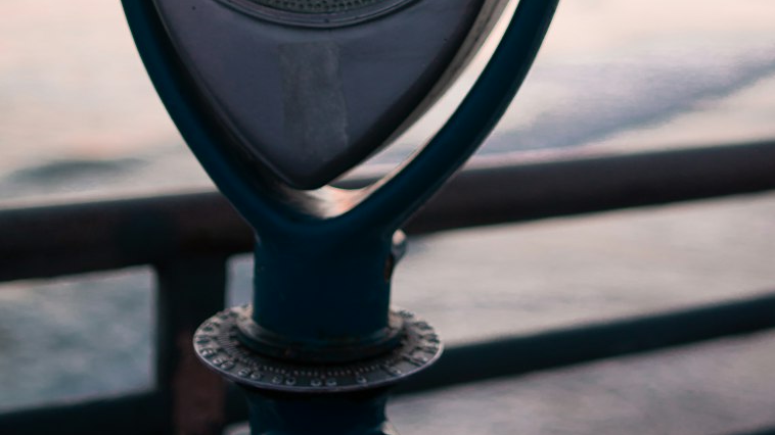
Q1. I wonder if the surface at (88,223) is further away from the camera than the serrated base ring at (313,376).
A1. Yes.

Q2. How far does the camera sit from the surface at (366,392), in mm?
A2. Roughly 1431 millimeters from the viewpoint.

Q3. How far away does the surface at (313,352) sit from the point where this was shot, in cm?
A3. 144.4 centimeters or so.

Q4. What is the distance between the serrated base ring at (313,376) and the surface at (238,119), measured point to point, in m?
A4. roughly 0.188 meters

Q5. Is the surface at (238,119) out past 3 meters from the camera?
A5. No.

